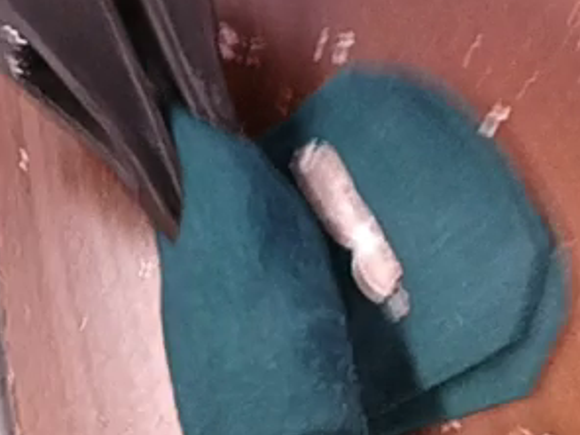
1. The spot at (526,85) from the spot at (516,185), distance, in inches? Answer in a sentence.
Measured in 3D, the distance from the spot at (526,85) to the spot at (516,185) is 1.4 inches.
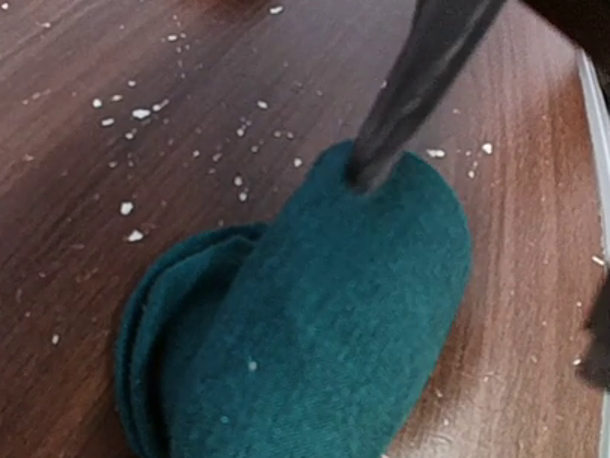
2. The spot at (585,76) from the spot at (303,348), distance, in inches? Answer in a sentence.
Measured in 3D, the distance from the spot at (585,76) to the spot at (303,348) is 13.6 inches.
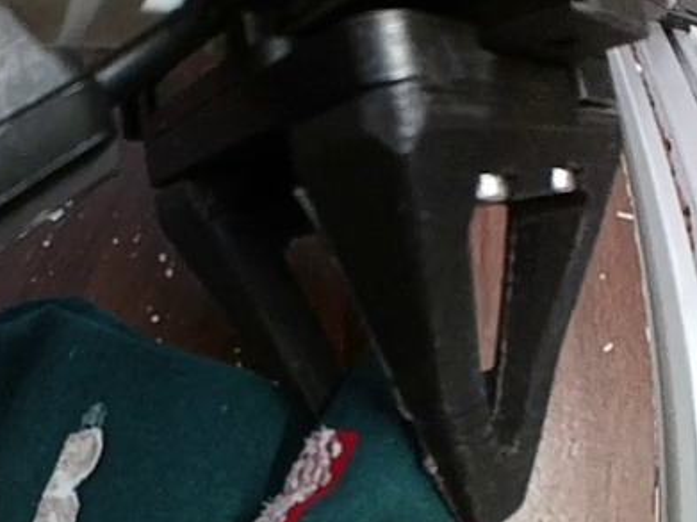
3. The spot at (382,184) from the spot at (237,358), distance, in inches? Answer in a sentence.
Measured in 3D, the distance from the spot at (382,184) to the spot at (237,358) is 3.5 inches.
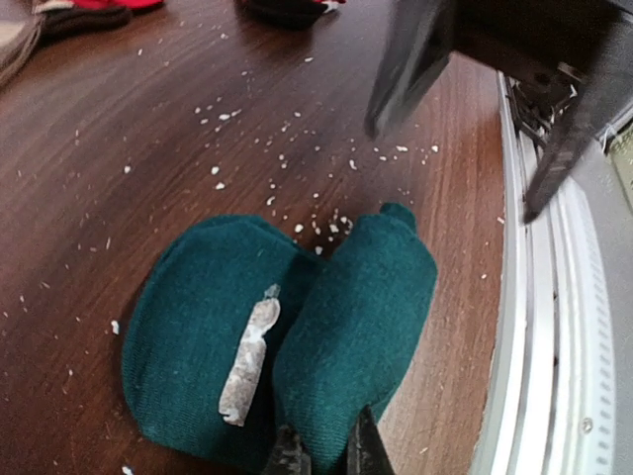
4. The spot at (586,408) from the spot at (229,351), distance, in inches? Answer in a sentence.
Measured in 3D, the distance from the spot at (586,408) to the spot at (229,351) is 8.5 inches.
